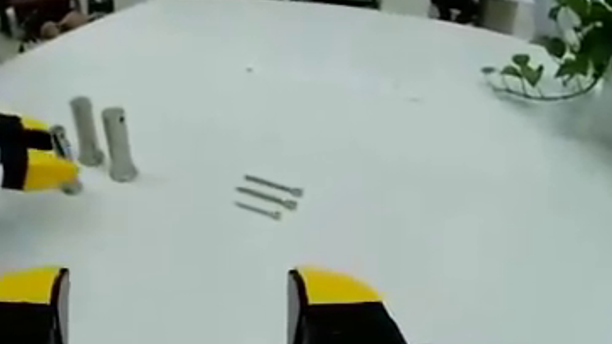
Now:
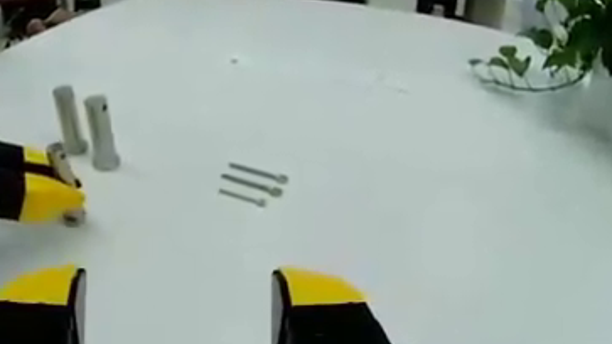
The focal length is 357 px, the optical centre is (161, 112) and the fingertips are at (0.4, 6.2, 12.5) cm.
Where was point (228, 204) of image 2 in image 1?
[243, 216]
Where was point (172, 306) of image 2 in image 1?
[186, 313]
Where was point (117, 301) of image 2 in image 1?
[127, 305]
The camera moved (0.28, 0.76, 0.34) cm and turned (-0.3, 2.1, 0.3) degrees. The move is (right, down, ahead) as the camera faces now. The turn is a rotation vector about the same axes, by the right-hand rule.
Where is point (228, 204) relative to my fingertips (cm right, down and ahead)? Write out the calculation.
Same point in image 1: (243, 216)
Lens distortion: small
Without the rotation = (243, 216) rotated by (0.3, -2.1, -0.3) degrees = (230, 213)
Parallax in y = 213 − 204 = 9 px, too small to triangulate
Depth ≈ 26.0 cm
Right of the camera ≈ 5.1 cm
Down from the camera ≈ 7.0 cm
From the fingertips = (right, down, depth) − fingertips = (5.1, 7.0, 26.0) − (0.4, 6.2, 12.5) = (4.7, 0.8, 13.5) cm
Is that point where the fingertips would close? no
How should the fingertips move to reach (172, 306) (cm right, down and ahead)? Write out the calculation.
Same point in image 1: (186, 313)
Lens distortion: too large to triangulate
Depth ≈ 18.7 cm
Right of the camera ≈ 0.7 cm
Down from the camera ≈ 11.4 cm
From the fingertips = (right, down, depth) − fingertips = (0.7, 11.4, 18.7) − (0.4, 6.2, 12.5) = (0.3, 5.2, 6.2) cm
Is that point where the fingertips would close? no
